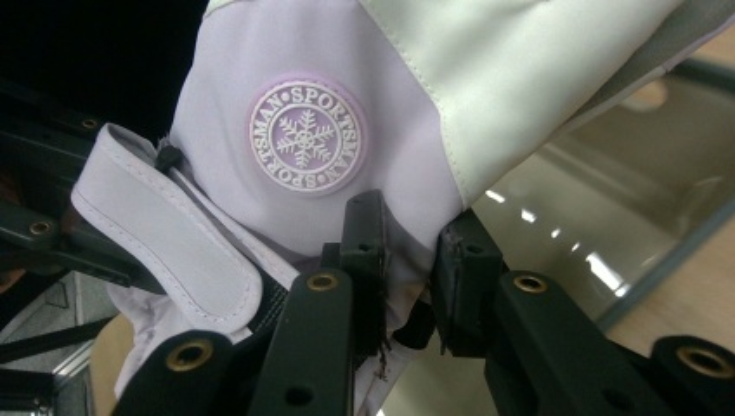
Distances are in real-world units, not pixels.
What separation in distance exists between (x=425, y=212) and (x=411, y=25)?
1.69 inches

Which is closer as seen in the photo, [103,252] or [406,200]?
[406,200]

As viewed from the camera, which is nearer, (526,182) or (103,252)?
(103,252)

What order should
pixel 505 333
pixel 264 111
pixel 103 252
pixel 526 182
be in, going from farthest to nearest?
pixel 526 182 → pixel 103 252 → pixel 264 111 → pixel 505 333

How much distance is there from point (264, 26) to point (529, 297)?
82 mm

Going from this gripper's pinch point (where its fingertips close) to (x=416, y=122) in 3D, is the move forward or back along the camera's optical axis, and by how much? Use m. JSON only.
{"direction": "back", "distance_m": 0.022}

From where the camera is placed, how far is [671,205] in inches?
8.57

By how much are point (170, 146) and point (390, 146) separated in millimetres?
74

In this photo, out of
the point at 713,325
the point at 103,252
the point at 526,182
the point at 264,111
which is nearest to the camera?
the point at 264,111

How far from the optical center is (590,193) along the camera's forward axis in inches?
9.52

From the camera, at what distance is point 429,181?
0.091m

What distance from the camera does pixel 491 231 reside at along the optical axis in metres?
0.255

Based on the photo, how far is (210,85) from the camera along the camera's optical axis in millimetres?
100

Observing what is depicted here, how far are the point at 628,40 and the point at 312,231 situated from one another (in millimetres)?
86

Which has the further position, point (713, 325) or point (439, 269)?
point (713, 325)

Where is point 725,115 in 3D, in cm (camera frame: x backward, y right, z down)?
(-16.5, 15.8, -4.1)

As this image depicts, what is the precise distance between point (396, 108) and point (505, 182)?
199mm

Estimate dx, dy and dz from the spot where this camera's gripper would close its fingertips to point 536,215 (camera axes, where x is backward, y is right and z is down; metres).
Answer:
(-0.137, 0.103, -0.001)

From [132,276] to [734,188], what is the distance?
0.264 meters

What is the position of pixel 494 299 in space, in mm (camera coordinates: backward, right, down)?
(-73, 25, 18)

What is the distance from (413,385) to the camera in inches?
8.92

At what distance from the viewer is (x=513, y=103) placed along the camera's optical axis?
0.081 meters

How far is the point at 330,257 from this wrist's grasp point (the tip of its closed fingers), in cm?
2.9

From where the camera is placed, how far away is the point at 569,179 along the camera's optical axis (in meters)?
0.252

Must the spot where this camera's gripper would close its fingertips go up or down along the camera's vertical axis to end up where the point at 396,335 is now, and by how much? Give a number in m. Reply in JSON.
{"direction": "down", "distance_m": 0.034}

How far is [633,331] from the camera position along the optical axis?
19.9cm

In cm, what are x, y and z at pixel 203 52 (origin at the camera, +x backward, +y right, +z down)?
(-9.7, -4.2, -4.0)
